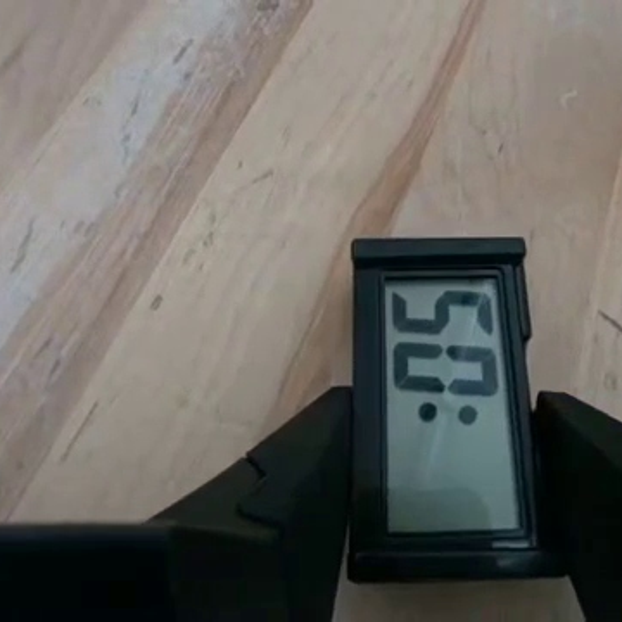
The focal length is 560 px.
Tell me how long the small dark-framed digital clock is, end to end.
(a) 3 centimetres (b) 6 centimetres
(b) 6 centimetres
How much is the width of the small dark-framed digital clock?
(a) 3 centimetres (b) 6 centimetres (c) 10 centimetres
(a) 3 centimetres
